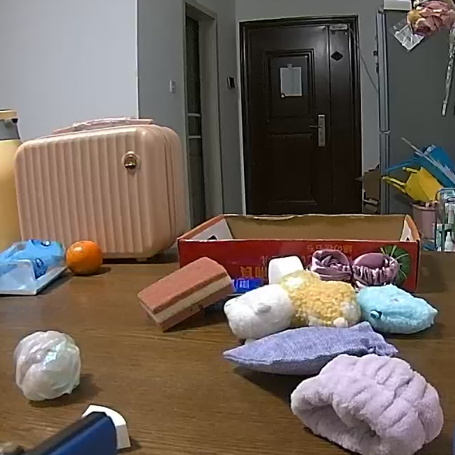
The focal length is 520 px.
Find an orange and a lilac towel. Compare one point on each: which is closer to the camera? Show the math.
Orange: pixel (82, 256), depth ~ 81.2 cm
Lilac towel: pixel (368, 403), depth ~ 31.0 cm
Comparison: 31.0 < 81.2
Closer: lilac towel
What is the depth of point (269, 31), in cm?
474.2
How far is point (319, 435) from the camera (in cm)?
36.5
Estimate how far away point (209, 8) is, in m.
3.992
